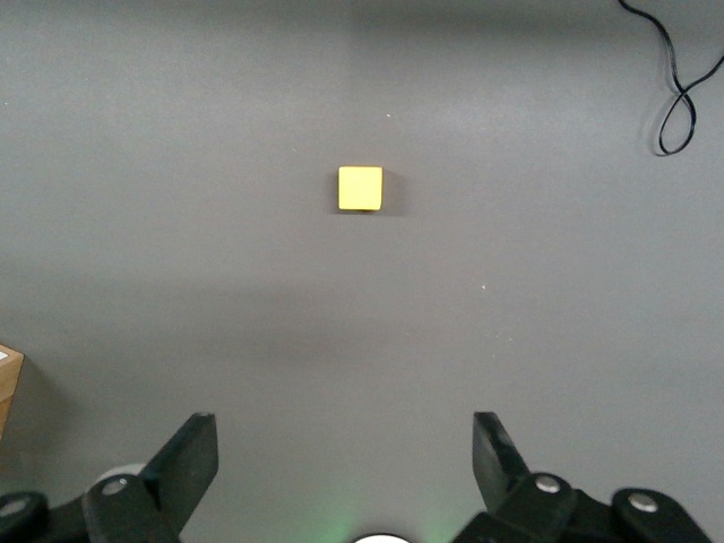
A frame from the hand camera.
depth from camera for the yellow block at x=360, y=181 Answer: 52.4 cm
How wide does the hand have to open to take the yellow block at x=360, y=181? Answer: 5.0 cm
